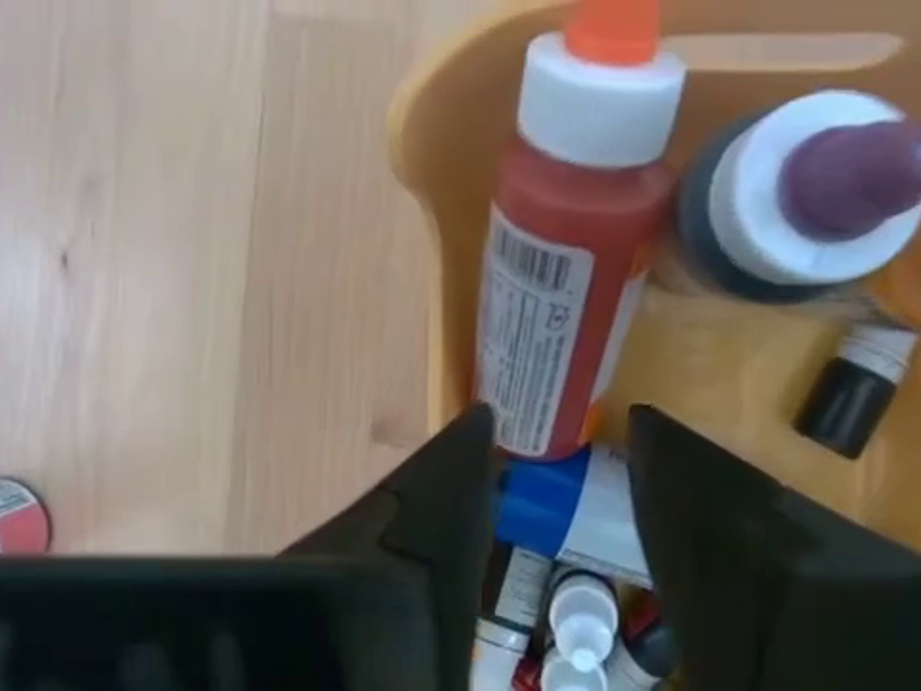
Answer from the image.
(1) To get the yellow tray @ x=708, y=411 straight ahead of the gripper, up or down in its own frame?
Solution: down
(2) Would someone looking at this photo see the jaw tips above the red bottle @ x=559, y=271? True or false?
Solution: False
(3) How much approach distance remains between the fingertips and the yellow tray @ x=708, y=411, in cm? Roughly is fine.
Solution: 7
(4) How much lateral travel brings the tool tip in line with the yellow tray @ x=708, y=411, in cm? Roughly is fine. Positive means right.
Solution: 5
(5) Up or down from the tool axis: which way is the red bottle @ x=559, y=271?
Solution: up
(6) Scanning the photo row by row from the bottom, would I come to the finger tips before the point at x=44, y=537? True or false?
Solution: False
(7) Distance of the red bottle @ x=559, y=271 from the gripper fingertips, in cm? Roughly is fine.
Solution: 3
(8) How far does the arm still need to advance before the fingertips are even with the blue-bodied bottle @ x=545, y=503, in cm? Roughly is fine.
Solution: 4
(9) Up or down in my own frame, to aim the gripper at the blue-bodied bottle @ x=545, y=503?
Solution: down
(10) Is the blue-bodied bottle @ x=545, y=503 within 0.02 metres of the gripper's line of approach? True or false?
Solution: False
